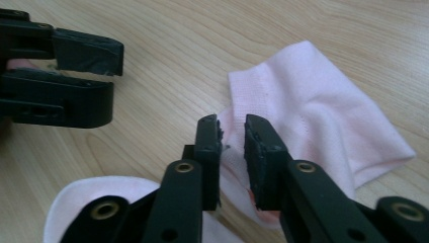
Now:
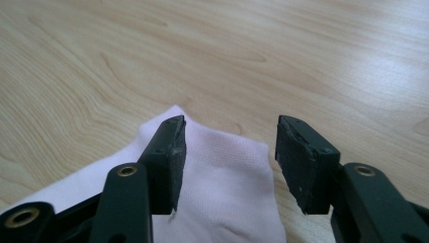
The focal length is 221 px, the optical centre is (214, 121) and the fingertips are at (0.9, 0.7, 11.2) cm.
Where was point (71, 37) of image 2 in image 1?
out of view
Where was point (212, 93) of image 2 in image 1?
out of view
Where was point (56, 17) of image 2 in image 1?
out of view
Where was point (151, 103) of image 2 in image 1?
[384, 0]
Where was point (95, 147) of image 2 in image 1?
[341, 35]
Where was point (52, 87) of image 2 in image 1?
out of view
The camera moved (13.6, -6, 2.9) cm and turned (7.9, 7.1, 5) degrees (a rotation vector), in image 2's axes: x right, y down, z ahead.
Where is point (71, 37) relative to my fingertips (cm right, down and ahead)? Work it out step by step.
Same point in image 1: out of view, so can't triangulate
Depth ≈ 20.1 cm
Right of the camera ≈ -13.2 cm
Down from the camera ≈ -7.7 cm
Offset = (right, down, depth) - fingertips = (-13.2, -7.7, 20.1) - (0.9, 0.7, 11.2) = (-14.1, -8.4, 8.9) cm
If I closed now, would that point be between the fingertips? no
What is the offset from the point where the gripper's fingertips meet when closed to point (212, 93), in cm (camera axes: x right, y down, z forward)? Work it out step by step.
Same point in image 1: out of view, so can't triangulate
Depth ≈ 15.0 cm
Right of the camera = (x - centre x) × depth / focal length = (212 - 214) × 15.0 / 221 = -0.1 cm
Down from the camera = (y - centre y) × depth / focal length = (93 - 121) × 15.0 / 221 = -1.9 cm
Offset = (right, down, depth) - fingertips = (-0.1, -1.9, 15.0) - (0.9, 0.7, 11.2) = (-1.0, -2.6, 3.8) cm
If I closed now, would that point be between the fingertips? no
